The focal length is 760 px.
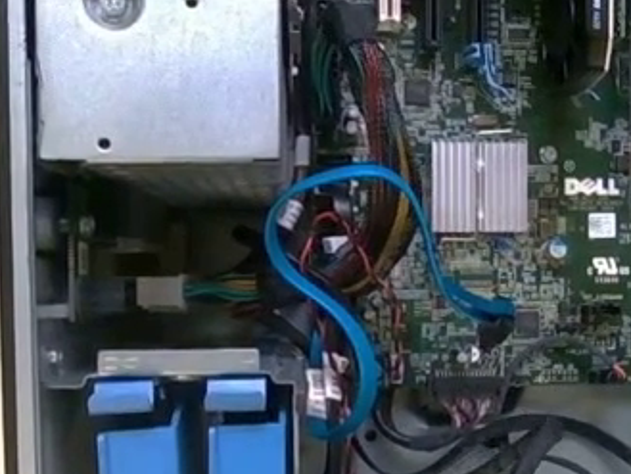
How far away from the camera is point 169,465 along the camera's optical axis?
0.21m

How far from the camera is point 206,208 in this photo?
332 mm

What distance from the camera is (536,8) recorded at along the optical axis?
354 millimetres

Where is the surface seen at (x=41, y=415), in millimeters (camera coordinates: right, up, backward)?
(-74, -48, -204)

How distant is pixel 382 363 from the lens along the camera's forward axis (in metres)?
0.34

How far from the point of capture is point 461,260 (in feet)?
1.14

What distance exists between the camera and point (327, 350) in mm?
293

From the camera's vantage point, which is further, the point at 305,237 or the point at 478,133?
the point at 478,133

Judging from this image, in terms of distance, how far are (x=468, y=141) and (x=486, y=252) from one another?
0.168 ft

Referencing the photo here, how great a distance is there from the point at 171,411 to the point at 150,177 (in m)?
0.07

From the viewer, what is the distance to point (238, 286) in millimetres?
286

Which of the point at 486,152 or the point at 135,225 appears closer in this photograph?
the point at 135,225

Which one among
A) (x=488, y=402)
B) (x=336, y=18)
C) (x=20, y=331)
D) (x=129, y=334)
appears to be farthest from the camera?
(x=488, y=402)

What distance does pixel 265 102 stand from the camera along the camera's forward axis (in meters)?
0.20

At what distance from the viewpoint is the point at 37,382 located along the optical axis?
0.20m

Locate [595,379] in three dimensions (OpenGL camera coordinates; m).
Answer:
(0.131, -0.066, -0.346)

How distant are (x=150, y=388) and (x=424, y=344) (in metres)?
0.17

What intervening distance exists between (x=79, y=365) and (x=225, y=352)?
46 millimetres

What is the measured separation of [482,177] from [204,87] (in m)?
0.17

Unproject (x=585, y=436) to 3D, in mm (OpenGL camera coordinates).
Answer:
(131, -96, -354)

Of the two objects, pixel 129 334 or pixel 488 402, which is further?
pixel 488 402

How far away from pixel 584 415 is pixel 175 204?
21.6 cm

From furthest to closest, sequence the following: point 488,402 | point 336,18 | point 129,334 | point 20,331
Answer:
1. point 488,402
2. point 336,18
3. point 129,334
4. point 20,331
